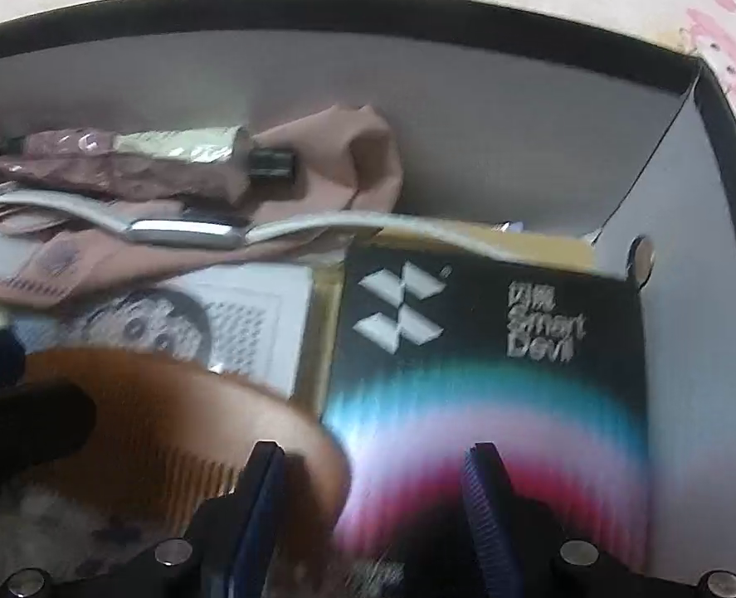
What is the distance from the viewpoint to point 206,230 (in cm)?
16.5

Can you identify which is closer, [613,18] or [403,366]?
[403,366]

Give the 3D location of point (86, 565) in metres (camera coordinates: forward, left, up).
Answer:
(0.126, 0.088, -0.081)

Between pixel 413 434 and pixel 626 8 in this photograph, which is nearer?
pixel 413 434

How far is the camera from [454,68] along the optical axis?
147 mm

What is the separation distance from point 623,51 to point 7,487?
0.244 meters

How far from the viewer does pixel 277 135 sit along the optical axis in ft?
0.577

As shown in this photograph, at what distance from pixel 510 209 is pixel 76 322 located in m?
0.171

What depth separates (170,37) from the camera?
145 mm

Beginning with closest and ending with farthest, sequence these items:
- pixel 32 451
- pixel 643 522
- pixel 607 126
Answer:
pixel 32 451 → pixel 643 522 → pixel 607 126

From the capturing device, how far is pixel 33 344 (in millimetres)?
155

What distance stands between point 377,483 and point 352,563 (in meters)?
0.024

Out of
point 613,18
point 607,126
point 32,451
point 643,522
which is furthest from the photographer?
point 613,18

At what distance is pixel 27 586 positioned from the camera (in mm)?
60

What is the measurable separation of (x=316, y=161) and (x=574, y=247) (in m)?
0.104

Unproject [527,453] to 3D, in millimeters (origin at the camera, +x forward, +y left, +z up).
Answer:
(138, -46, -44)

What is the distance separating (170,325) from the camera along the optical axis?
0.507 feet

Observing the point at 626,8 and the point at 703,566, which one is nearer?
the point at 703,566

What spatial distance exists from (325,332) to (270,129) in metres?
0.078

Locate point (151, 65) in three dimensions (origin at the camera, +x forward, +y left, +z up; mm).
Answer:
(154, 75, 82)

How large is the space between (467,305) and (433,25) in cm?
8.6

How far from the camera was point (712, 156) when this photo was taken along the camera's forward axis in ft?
0.399

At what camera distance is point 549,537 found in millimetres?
80
